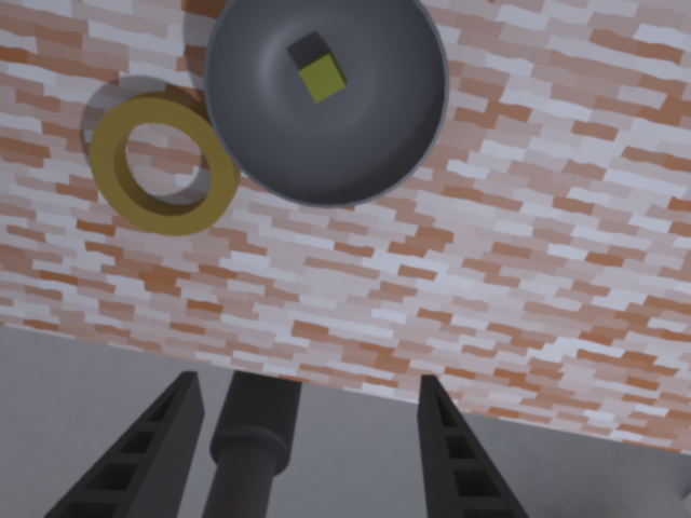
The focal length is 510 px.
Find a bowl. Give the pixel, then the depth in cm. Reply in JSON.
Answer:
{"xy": [342, 127], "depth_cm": 39.8}

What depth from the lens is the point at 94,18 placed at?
370mm

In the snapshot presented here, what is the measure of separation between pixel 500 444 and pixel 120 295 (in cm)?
125.0

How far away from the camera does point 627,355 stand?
501 mm

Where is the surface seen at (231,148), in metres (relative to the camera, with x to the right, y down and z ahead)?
(-0.083, -0.080, 0.374)

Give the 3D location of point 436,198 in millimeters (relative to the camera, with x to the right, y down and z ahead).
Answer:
(76, -51, 428)

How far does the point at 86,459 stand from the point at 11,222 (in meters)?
1.348

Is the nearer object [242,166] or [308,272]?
[242,166]

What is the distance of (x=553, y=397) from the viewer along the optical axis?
53.2cm

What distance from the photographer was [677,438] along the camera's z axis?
554 mm

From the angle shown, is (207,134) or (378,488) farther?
(378,488)

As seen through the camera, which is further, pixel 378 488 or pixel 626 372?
pixel 378 488

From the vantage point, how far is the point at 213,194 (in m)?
0.409

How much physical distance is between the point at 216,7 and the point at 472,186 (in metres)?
0.235

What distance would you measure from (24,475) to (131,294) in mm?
1501

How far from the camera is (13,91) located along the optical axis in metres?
0.398

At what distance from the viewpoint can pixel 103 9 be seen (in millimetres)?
367

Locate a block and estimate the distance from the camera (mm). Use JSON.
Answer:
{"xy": [323, 76], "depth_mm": 356}

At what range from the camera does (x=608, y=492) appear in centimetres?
152.6
